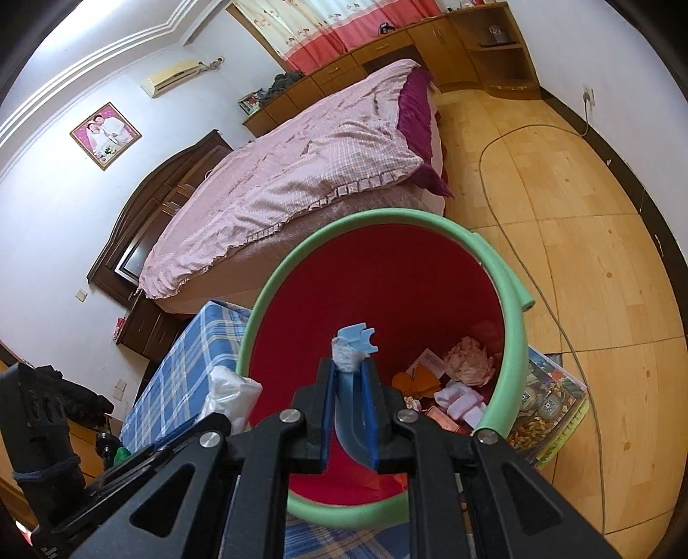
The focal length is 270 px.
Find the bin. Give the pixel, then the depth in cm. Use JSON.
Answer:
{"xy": [387, 280], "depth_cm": 27.8}

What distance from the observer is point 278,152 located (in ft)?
3.700

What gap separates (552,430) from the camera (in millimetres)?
229

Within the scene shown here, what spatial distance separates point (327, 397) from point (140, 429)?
0.515 metres

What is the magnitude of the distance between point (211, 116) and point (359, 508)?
359.5 centimetres

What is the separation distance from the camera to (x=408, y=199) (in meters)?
0.539

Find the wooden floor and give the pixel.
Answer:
[602,280]

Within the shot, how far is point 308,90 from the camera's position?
2.203 m

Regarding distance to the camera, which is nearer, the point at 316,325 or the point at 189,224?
the point at 316,325

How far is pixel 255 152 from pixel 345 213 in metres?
1.619

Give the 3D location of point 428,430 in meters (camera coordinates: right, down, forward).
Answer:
(0.025, 0.040, 0.071)

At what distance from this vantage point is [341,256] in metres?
0.261

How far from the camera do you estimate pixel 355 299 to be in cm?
29.7

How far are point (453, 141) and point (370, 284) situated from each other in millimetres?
1507

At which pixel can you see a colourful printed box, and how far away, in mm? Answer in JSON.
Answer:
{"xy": [551, 413], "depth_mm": 241}

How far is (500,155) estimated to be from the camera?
1018mm

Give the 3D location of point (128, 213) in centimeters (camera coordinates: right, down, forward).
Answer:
(-188.8, -74.6, 163.6)

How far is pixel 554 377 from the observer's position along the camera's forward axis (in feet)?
0.856

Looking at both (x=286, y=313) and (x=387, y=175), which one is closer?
(x=286, y=313)

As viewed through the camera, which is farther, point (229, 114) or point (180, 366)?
point (229, 114)
